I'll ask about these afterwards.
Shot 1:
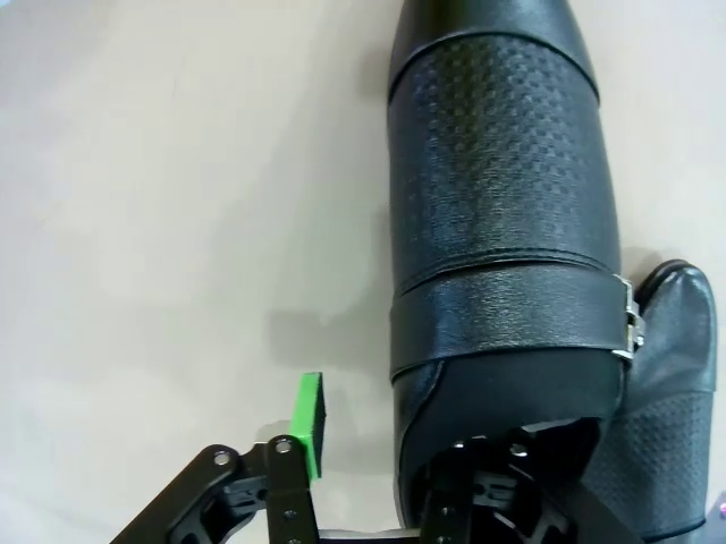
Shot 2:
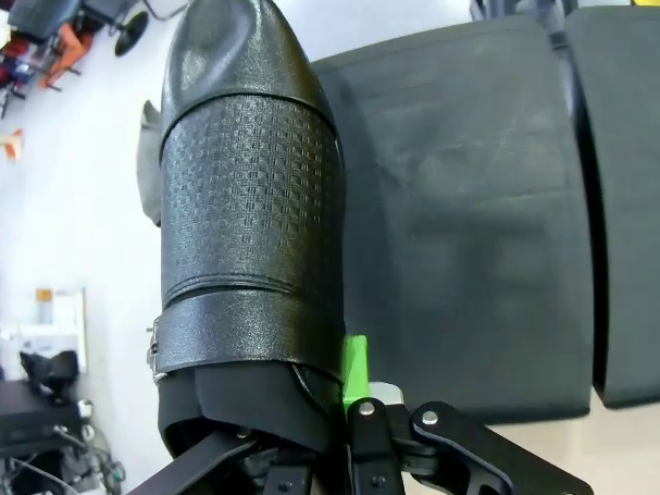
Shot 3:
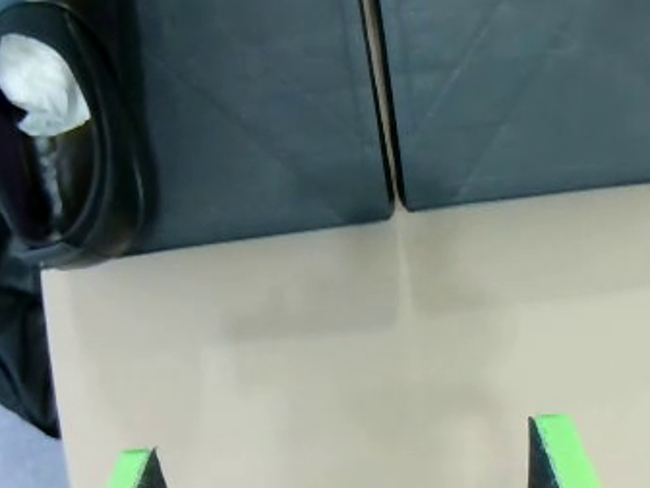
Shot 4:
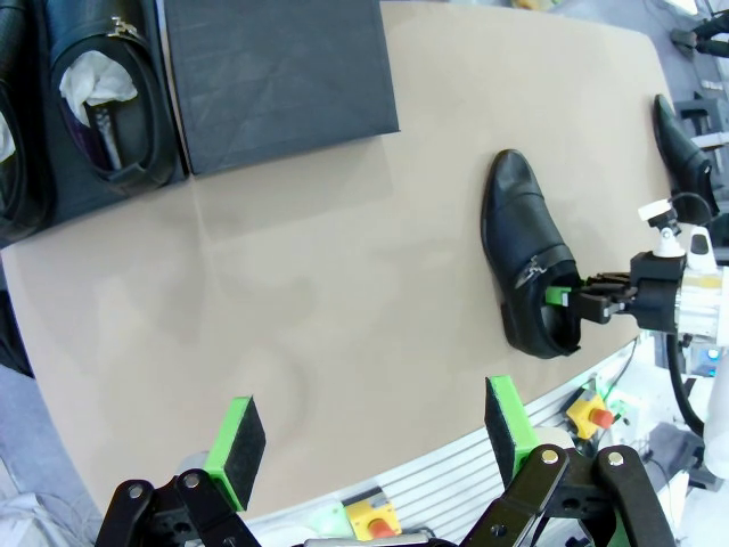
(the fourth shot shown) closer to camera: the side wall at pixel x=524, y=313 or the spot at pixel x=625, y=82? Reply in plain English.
Looks like the side wall at pixel x=524, y=313.

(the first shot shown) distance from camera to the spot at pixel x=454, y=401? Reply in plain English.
Roughly 10 cm.

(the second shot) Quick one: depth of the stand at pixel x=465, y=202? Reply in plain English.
Around 22 cm.

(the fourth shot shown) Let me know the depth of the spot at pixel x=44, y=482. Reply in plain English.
106 cm or so.

